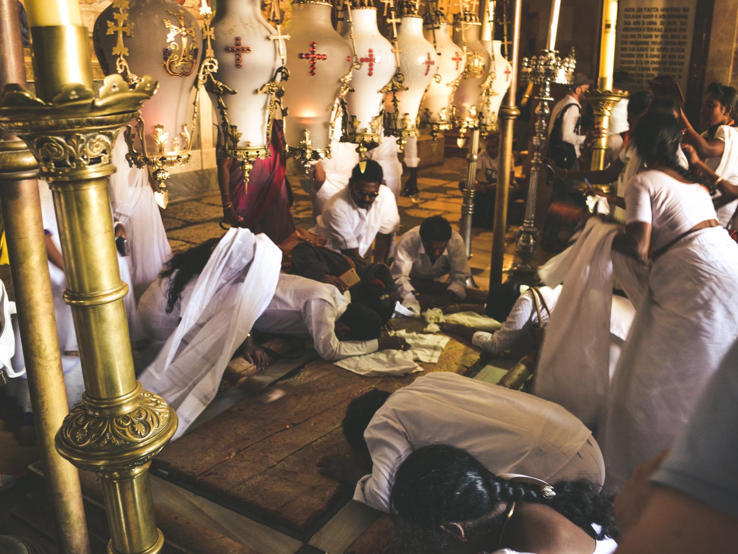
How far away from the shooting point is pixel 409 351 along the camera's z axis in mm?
3666

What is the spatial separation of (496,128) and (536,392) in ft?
4.48

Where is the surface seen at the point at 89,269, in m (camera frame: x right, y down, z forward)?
(-0.38, -0.01, 0.82)

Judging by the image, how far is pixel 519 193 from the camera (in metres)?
7.90

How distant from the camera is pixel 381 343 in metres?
3.67

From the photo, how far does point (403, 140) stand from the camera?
6.66 feet

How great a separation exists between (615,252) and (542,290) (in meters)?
0.71

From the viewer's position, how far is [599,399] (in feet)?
9.20

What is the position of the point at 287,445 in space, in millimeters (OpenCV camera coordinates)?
(-357, 737, 2651)

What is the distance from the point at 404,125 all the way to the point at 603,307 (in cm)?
137

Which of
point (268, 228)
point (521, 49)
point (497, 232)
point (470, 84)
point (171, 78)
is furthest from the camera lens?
point (521, 49)

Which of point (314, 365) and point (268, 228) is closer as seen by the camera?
point (314, 365)

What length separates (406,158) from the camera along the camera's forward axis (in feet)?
28.6

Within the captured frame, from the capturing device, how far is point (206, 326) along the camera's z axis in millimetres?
3080

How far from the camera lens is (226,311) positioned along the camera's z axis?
3.11 m

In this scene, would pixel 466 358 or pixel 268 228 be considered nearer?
pixel 466 358

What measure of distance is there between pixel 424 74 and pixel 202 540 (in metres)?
1.65

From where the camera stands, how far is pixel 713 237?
2.61 m

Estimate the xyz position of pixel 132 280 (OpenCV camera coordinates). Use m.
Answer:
(-1.50, 0.02, 3.84)

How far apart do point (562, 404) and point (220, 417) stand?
1.63m

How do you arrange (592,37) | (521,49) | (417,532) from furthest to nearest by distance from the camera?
1. (521,49)
2. (592,37)
3. (417,532)

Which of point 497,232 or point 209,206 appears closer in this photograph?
point 497,232

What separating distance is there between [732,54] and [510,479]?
617cm
